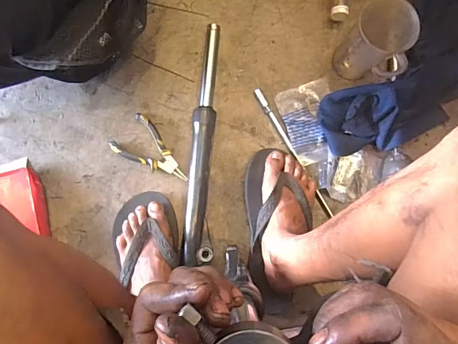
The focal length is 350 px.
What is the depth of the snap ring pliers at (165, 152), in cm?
62.3
